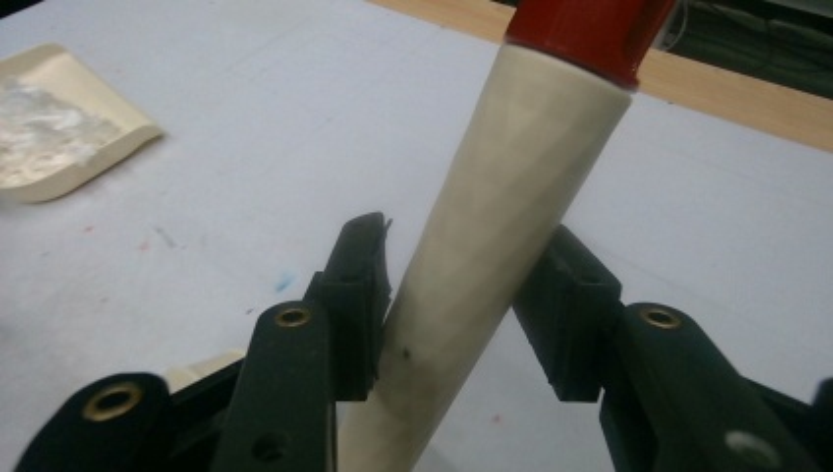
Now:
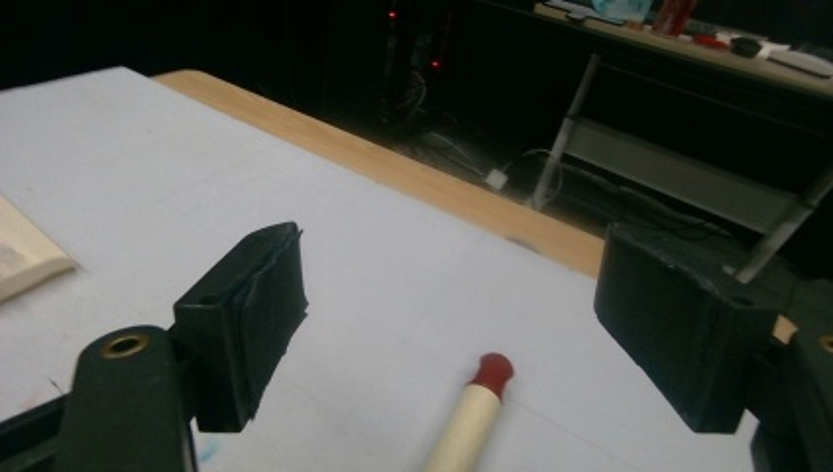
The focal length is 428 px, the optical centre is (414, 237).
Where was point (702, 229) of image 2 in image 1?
out of view
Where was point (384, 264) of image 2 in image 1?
[449, 112]
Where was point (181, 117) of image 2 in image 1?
out of view
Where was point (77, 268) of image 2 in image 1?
[164, 135]
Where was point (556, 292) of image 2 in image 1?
[650, 129]
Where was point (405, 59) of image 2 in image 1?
out of view
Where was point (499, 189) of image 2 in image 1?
hidden
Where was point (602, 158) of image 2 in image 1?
out of view
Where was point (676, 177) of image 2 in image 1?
out of view
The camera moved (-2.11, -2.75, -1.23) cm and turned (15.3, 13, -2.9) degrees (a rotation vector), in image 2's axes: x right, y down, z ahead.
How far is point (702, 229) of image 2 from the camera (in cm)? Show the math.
Match in image 1: out of view, so can't triangulate
Depth ≈ 169.0 cm
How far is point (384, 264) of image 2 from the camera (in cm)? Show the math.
Match in image 1: (449, 112)
Lens distortion: small
With the camera's turn undone = (449, 112) rotated by (-15.3, -13, 2.9) degrees = (355, 229)
Shift in y = 229 − 264 = -35 px
Pixels from centre = 229 − 237 = -8 px
Depth = (focal length × move down − pixels from centre × move ahead) / shift = (428 × (-2.75) − (-8) × (-1.23)) / (-35) = (-1177 − 9.84) / (-35) = -1186.84 / (-35) = 33.9 cm
